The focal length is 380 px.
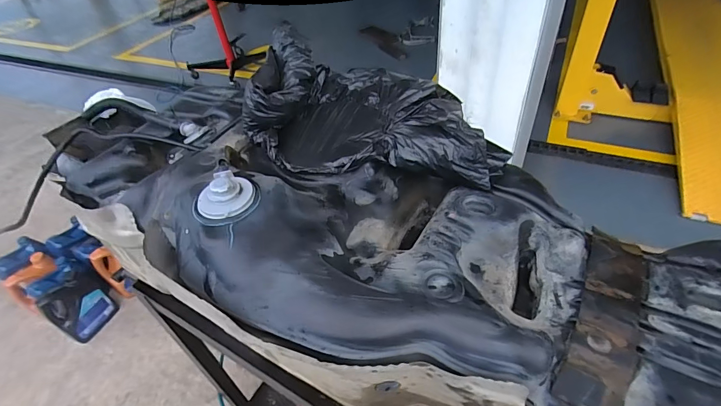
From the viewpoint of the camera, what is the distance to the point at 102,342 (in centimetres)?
169.8

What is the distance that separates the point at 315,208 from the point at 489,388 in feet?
0.956

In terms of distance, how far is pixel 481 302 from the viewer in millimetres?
447

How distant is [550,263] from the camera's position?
20.22 inches

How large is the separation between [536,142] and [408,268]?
93.27 inches

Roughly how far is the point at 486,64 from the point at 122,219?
1.352 m

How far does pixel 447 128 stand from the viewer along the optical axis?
0.535 m

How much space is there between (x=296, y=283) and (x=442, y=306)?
16.3 centimetres

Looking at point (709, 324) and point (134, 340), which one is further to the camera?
point (134, 340)

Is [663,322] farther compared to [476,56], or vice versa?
[476,56]

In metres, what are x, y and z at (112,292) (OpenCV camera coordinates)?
(-1.158, 0.416, 1.792)

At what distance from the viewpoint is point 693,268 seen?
0.482 m

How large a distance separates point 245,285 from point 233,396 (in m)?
1.119

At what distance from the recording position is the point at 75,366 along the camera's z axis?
64.30 inches

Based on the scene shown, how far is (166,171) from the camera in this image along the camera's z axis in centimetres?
59.5

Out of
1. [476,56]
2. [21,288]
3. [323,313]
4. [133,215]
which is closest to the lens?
[323,313]

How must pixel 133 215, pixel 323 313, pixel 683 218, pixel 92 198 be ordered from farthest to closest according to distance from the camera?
pixel 683 218 → pixel 92 198 → pixel 133 215 → pixel 323 313

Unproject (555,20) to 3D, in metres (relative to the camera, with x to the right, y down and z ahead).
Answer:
(0.784, -0.733, 1.546)

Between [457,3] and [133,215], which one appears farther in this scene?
[457,3]

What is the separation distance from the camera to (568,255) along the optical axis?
49.3 cm

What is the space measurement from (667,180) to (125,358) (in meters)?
2.794

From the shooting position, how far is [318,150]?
570mm

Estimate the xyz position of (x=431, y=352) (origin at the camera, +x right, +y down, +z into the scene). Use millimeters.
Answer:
(77, 163, 418)
